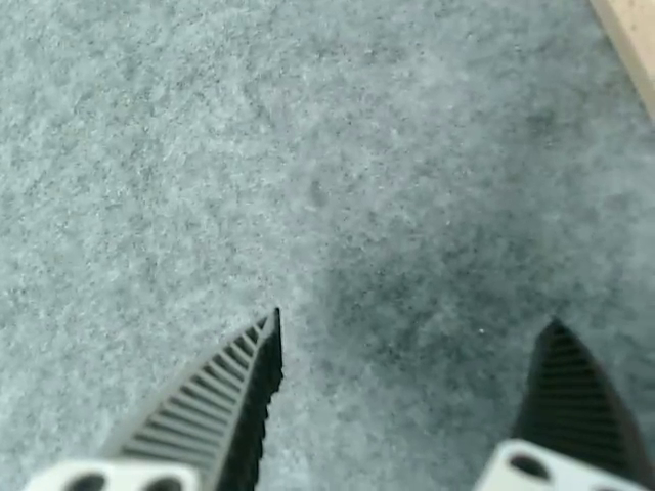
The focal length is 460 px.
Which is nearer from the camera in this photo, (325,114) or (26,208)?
(325,114)

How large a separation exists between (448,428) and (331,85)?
0.354 ft

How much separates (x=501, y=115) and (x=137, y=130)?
122 millimetres

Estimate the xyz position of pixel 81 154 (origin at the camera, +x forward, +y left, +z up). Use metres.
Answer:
(0.173, 0.087, 0.033)

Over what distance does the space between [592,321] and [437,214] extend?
0.049m

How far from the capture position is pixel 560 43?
129 mm

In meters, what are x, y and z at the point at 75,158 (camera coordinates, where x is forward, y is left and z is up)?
(0.173, 0.090, 0.032)

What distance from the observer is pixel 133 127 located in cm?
16.7

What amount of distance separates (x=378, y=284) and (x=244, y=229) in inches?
1.81

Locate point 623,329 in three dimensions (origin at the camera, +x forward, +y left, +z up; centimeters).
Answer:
(12.2, -8.1, -2.3)

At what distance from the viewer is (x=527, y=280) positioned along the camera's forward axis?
0.418 feet

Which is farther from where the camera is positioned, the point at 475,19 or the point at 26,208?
the point at 26,208

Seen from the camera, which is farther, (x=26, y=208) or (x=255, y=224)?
(x=26, y=208)

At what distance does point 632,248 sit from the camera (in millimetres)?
122

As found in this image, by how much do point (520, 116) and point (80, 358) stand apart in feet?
0.520

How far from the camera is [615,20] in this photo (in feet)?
0.399

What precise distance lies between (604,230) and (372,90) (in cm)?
7.6

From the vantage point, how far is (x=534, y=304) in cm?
12.7

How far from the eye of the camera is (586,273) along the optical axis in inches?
4.90

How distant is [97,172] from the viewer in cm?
16.7

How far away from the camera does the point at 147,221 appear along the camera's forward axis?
15.6 cm
